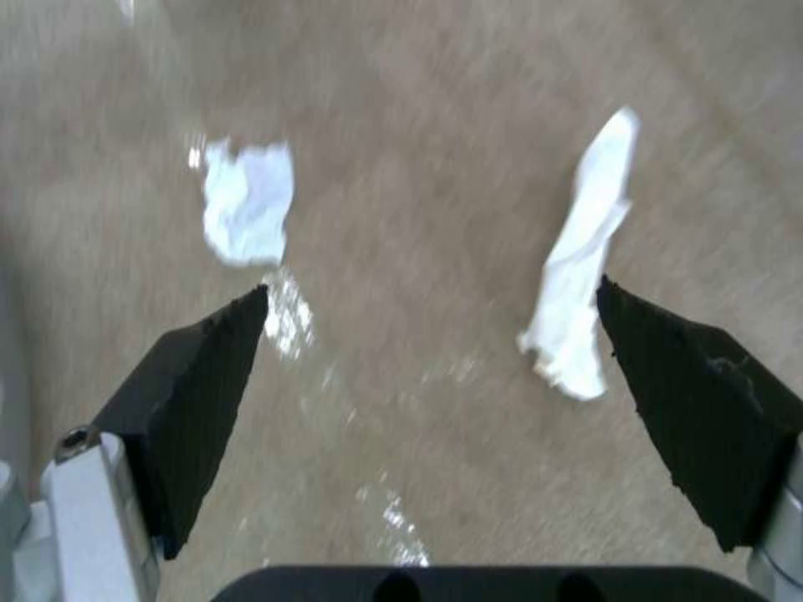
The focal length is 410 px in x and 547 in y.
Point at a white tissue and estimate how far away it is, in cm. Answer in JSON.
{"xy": [249, 189], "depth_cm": 41.2}
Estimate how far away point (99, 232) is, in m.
0.385
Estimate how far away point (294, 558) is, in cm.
33.7
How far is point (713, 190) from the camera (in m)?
0.504
